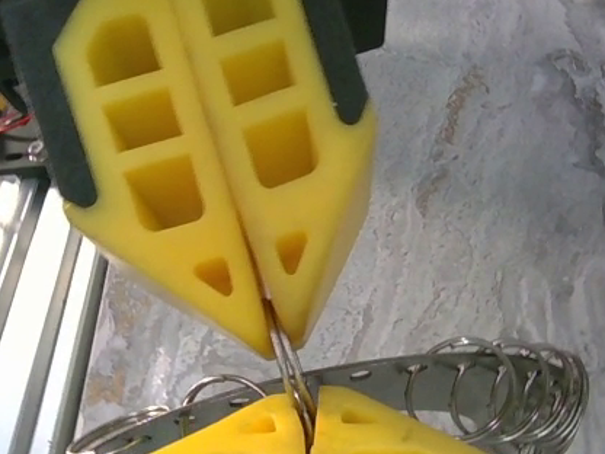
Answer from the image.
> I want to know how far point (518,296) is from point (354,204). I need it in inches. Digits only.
7.8
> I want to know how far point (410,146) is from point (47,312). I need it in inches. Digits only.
8.4
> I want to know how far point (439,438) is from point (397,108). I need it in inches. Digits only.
11.4
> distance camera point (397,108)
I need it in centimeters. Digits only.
34.4
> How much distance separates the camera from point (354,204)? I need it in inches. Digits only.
3.7
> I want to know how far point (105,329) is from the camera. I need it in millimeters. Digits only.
276
